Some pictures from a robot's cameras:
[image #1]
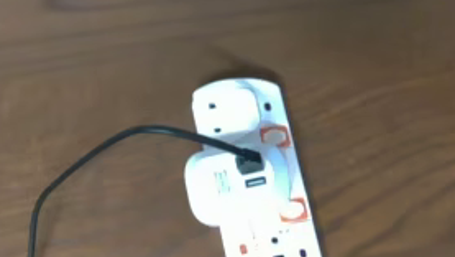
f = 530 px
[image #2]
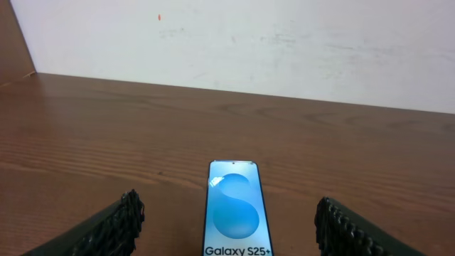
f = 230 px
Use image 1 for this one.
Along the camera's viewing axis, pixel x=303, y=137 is 0.424 m out.
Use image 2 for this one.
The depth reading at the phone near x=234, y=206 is 0.289 m.
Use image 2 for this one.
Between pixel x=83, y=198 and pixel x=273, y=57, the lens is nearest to pixel x=83, y=198.
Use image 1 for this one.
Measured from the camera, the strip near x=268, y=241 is 0.372 m away.
